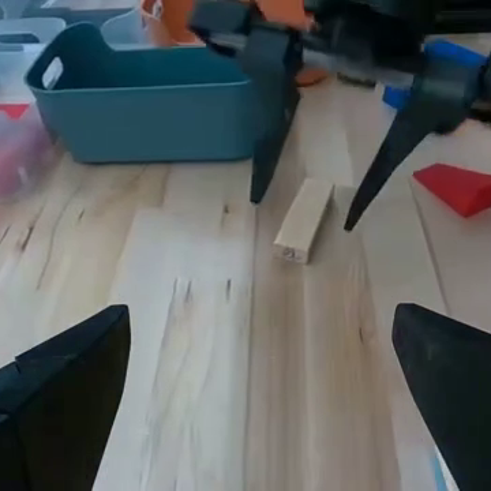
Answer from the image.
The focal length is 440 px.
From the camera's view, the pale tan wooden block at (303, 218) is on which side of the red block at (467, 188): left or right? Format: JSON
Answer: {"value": "left"}
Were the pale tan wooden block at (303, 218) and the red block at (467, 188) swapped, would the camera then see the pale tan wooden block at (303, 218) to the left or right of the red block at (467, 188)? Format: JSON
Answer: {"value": "right"}
